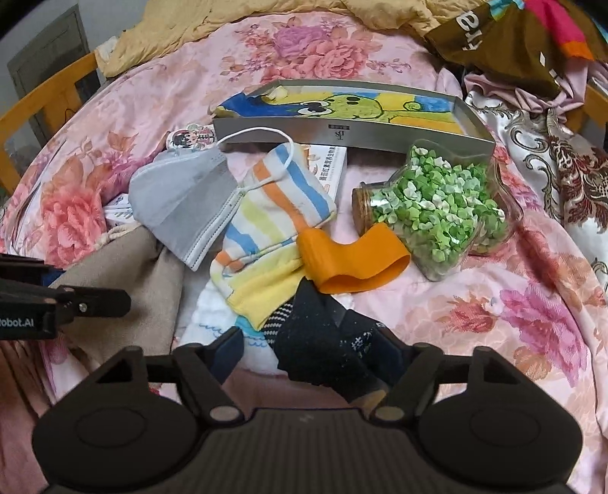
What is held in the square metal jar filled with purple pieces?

The jar is actually clear and star-shaped, and the pieces in it are green and white.

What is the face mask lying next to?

The face mask is next to a striped cloth item with orange, blue and yellow bands.

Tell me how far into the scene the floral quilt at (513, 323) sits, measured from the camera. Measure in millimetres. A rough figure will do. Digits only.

201

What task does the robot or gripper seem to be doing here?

Sorting or tidying items on a bed

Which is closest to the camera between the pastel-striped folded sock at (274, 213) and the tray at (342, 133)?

pastel-striped folded sock

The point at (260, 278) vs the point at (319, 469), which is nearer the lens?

point at (319, 469)

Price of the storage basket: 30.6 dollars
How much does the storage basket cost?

The storage basket costs 30.6 dollars.

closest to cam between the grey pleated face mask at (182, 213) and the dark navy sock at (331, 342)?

dark navy sock

